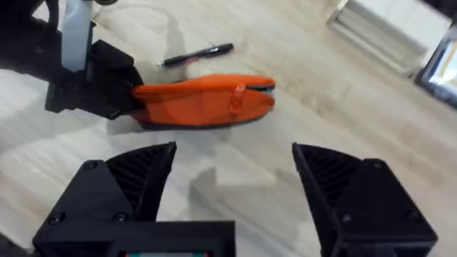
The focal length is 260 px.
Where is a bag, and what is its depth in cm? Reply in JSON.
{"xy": [203, 100], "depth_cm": 37.6}
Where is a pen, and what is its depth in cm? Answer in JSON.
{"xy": [198, 55], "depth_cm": 46.9}
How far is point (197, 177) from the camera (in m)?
0.44
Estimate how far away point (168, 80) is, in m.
0.46
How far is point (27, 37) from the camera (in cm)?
24.2
